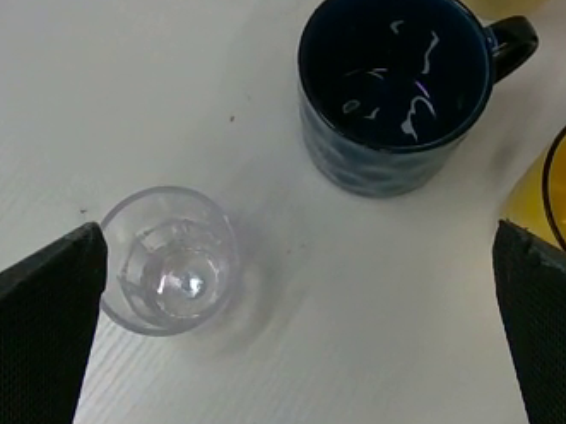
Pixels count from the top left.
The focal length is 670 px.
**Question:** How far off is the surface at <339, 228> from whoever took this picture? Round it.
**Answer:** 0.36 m or so.

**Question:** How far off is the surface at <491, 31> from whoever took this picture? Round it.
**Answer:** 0.30 m or so.

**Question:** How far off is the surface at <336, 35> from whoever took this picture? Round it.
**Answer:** 0.32 m or so.

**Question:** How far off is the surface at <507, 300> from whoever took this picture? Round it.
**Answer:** 0.14 m or so.

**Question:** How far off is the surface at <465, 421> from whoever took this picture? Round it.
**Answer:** 0.33 m or so.

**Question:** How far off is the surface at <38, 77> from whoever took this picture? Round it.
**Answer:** 0.39 m or so.

